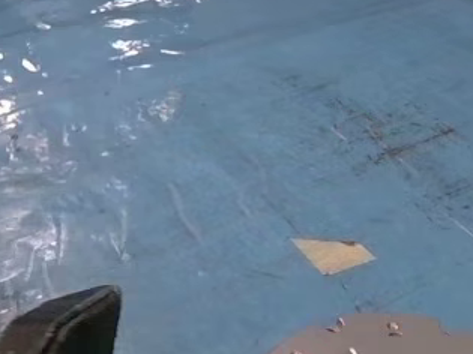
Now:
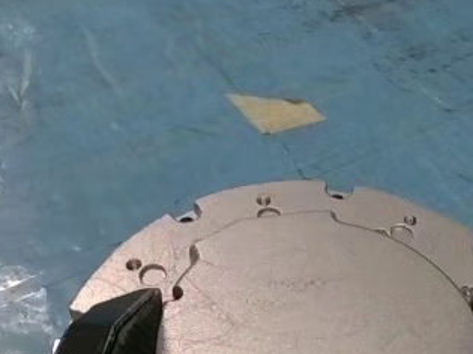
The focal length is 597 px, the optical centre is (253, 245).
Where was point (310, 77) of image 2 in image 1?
[360, 219]
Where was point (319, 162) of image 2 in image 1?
[373, 299]
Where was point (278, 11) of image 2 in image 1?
[329, 157]
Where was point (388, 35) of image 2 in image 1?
[426, 175]
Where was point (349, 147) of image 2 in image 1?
[397, 284]
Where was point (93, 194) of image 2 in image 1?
[188, 335]
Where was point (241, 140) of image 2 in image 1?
[305, 281]
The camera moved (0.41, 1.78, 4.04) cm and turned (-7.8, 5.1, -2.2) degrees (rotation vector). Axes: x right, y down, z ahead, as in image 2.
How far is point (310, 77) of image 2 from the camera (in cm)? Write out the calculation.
Same point in image 1: (360, 219)
Lens distortion: small
Corrected for the turn = (360, 219) rotated by (7.8, -5.1, 2.2) degrees = (309, 141)
Shift in y = 141 - 77 = 64 px
Pixels from centre = 141 - 245 = -104 px
Depth = (focal length * move down - pixels from centre * move ahead) / shift = (597 * 1.78 - (-104) * 4.04) / 64 = (1062.66 - (-420.16)) / 64 = 1482.82 / 64 = 23.2 cm
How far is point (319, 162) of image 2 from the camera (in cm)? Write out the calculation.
Same point in image 1: (373, 299)
Lens distortion: small
Corrected for the turn = (373, 299) rotated by (7.8, -5.1, 2.2) degrees = (318, 221)
Shift in y = 221 - 162 = 59 px
Pixels from centre = 221 - 245 = -24 px
Depth = (focal length * move down - pixels from centre * move ahead) / shift = (597 * 1.78 - (-24) * 4.04) / 59 = (1062.66 - (-96.96)) / 59 = 1159.62 / 59 = 19.7 cm
